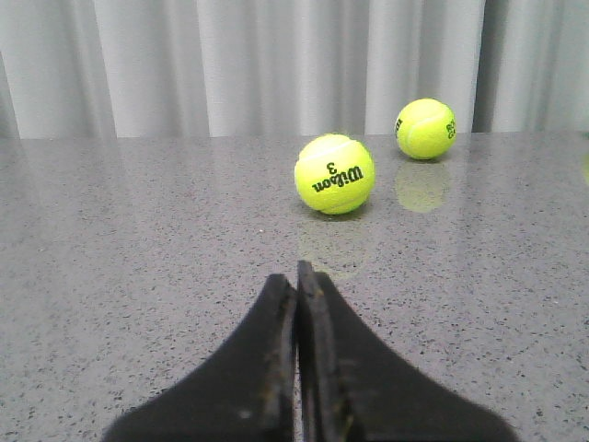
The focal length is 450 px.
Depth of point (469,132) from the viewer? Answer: Approximately 648 mm.
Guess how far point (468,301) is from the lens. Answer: Roughly 275 mm.
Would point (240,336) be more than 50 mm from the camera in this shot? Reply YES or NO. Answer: YES
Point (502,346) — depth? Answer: Estimated at 237 mm.
